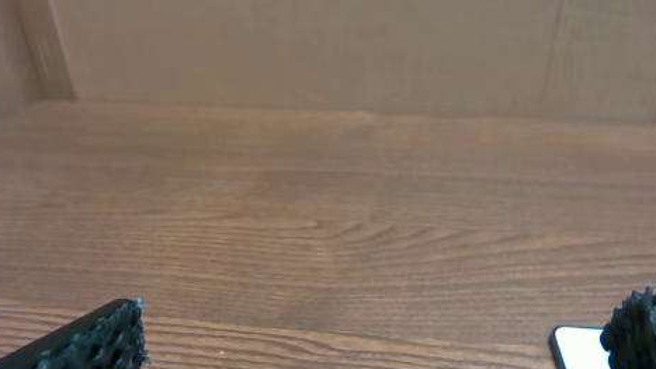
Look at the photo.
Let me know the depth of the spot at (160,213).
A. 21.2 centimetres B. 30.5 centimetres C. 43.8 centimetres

C.

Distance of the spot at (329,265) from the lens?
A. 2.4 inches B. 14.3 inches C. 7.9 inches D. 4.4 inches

B.

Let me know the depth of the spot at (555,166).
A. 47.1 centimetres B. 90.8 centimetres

A.

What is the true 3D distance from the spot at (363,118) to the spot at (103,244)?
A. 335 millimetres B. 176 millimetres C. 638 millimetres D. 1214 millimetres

A.

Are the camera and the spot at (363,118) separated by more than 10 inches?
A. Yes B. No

A.

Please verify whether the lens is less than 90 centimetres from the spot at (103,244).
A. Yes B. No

A.

